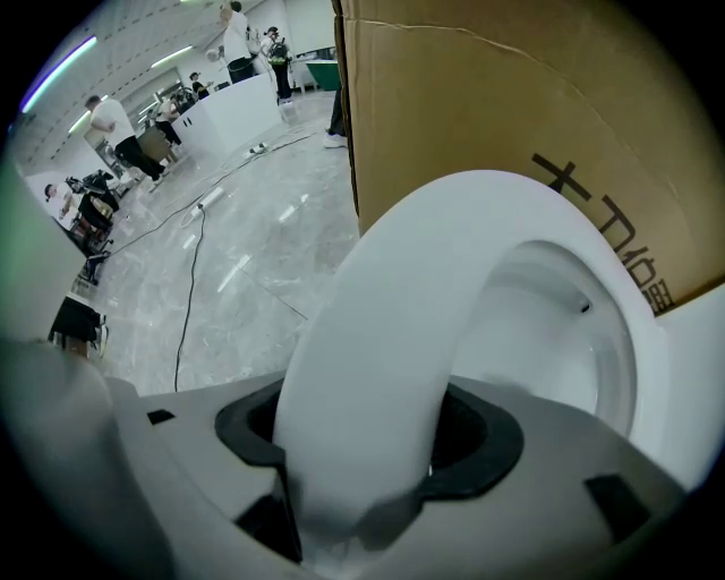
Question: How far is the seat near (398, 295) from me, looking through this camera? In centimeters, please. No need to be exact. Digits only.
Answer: 7

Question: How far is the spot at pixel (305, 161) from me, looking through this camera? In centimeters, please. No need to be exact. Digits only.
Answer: 86

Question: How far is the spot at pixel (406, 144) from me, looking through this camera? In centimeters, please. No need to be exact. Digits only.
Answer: 17

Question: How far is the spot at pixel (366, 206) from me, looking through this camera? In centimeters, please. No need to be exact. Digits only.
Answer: 29

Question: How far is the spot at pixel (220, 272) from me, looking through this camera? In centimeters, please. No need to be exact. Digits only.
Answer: 58

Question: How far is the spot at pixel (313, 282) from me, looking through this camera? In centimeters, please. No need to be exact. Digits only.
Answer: 55

